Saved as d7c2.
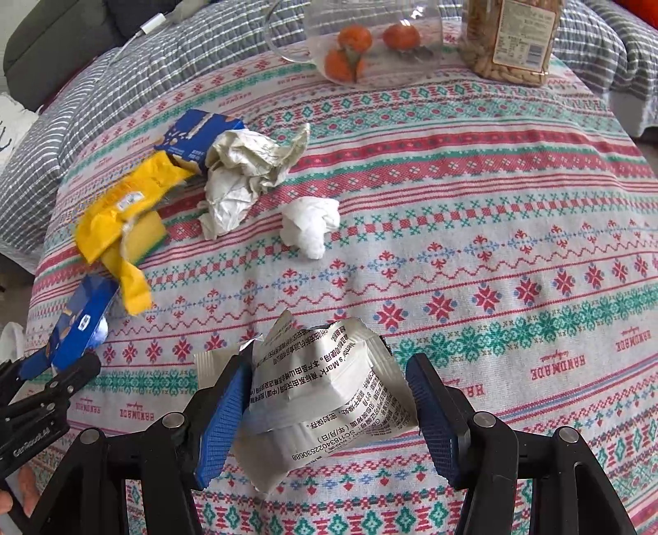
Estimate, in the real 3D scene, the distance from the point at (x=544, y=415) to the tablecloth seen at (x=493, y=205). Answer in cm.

13.9 centimetres

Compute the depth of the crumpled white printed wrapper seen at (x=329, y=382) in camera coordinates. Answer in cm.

8.1 centimetres

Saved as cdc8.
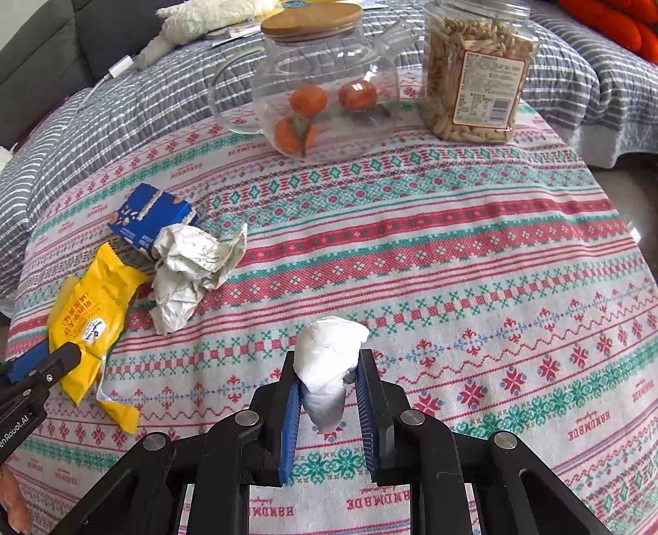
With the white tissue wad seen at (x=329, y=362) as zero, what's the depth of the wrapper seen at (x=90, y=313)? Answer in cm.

8.3 centimetres

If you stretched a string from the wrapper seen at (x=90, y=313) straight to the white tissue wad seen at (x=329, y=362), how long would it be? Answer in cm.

21.4 centimetres

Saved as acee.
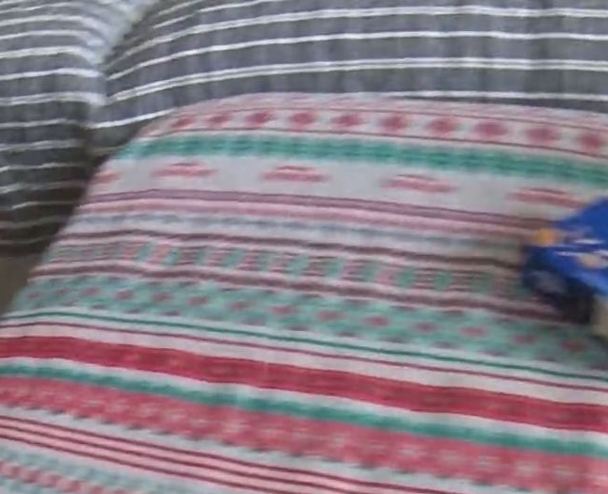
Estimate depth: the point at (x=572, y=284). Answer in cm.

27.0 centimetres

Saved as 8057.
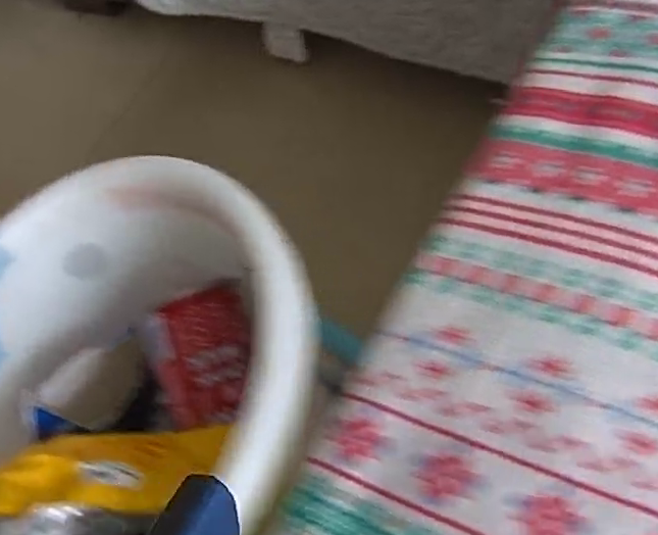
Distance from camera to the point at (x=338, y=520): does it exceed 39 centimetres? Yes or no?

no

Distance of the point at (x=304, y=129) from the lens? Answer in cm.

70.7 centimetres

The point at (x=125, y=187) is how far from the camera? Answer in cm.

29.4 centimetres

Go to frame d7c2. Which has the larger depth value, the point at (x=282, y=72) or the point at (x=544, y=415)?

the point at (x=282, y=72)

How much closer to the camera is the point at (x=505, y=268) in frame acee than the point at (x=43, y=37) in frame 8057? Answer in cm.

67.7 centimetres

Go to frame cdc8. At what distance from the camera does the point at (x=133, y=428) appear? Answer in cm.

16.9 centimetres

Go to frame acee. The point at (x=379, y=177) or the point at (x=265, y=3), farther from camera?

the point at (x=265, y=3)

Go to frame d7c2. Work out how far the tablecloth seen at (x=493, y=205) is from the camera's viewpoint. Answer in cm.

17.5 centimetres

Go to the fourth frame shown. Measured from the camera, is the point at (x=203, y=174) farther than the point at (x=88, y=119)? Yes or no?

no

